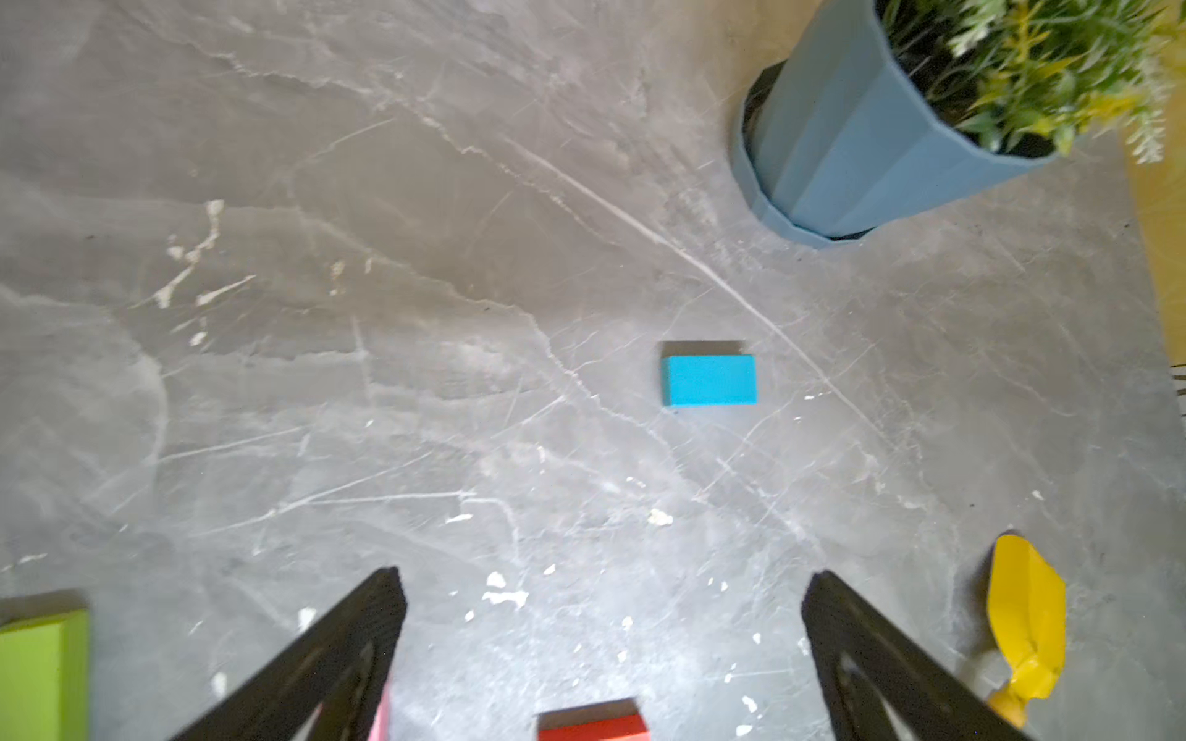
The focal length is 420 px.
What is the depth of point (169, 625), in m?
0.202
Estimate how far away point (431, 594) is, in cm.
22.7
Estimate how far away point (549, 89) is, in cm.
28.2
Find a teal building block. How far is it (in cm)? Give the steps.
Location: (708, 381)
Endpoints: (709, 356), (710, 405)
Span in pixels = √((710 - 709)² + (405 - 356)²) = 49 px
Physical span ≈ 2.9 cm
Depth = focal length · physical span / span in pixels = 420 · 2.9 / 49 = 24.9 cm
